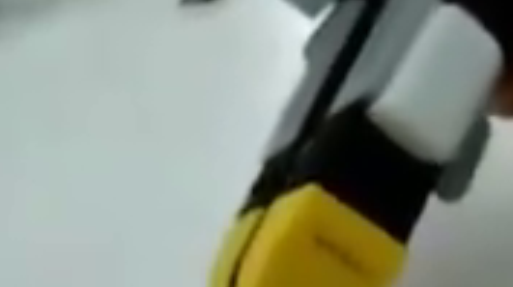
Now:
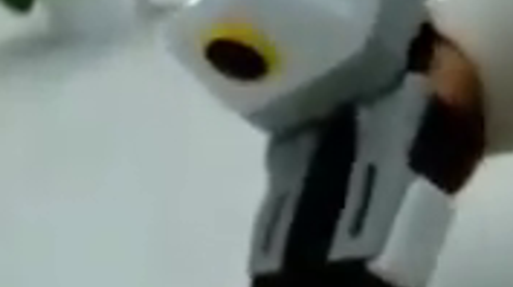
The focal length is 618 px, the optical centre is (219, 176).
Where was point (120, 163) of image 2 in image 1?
[75, 139]
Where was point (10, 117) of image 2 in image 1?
out of view
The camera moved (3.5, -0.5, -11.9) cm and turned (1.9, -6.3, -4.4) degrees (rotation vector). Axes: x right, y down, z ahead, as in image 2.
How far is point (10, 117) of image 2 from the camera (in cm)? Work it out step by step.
Match in image 1: out of view, so can't triangulate
Depth ≈ 62.7 cm
